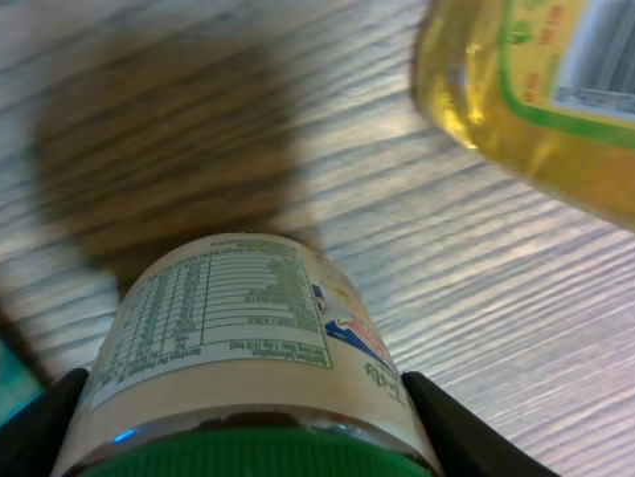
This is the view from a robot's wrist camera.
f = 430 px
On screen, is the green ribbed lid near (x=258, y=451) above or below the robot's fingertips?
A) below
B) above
A)
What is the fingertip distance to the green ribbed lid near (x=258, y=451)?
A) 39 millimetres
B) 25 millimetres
A)
